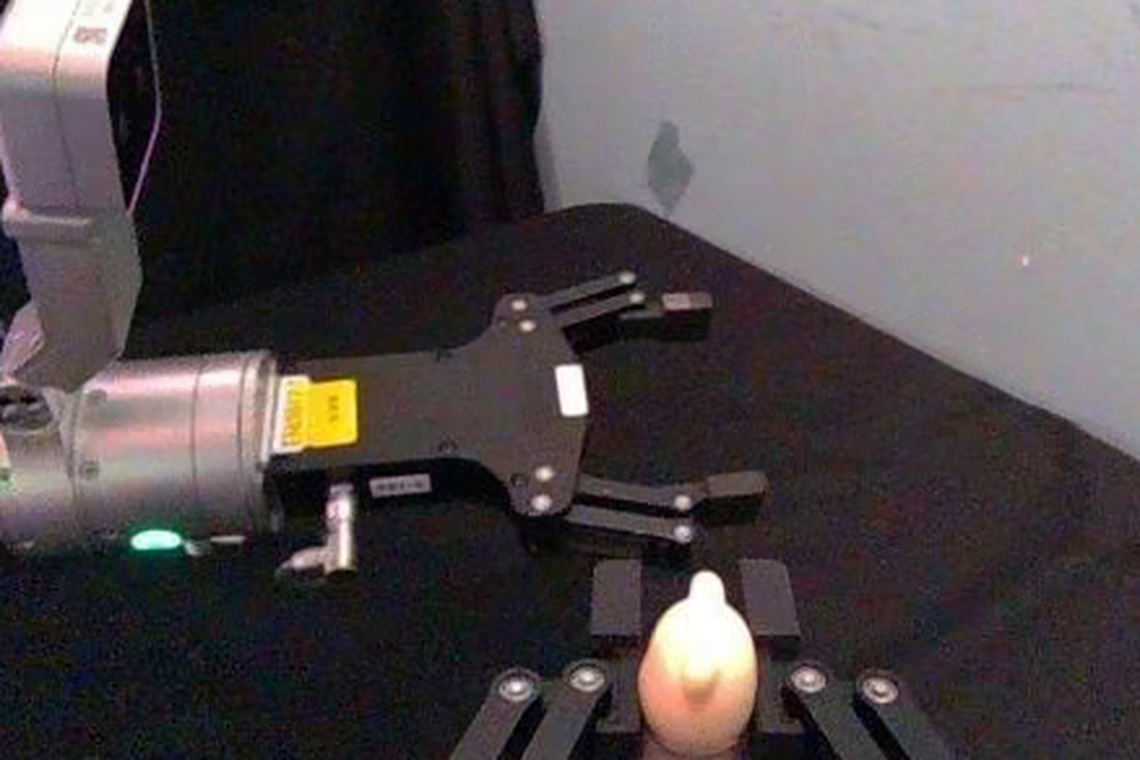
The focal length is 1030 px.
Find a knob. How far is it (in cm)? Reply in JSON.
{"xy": [698, 665], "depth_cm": 12.9}
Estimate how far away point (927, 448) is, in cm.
50.4
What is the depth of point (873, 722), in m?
0.13
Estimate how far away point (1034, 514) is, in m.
0.45
